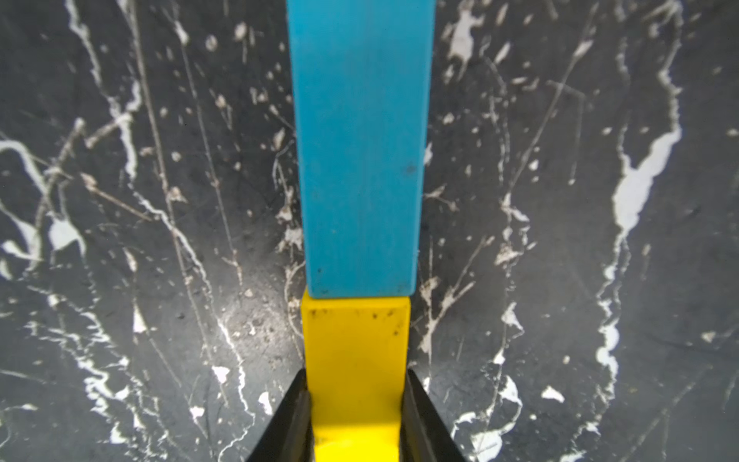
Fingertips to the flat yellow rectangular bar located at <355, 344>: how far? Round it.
Roughly 3 cm.
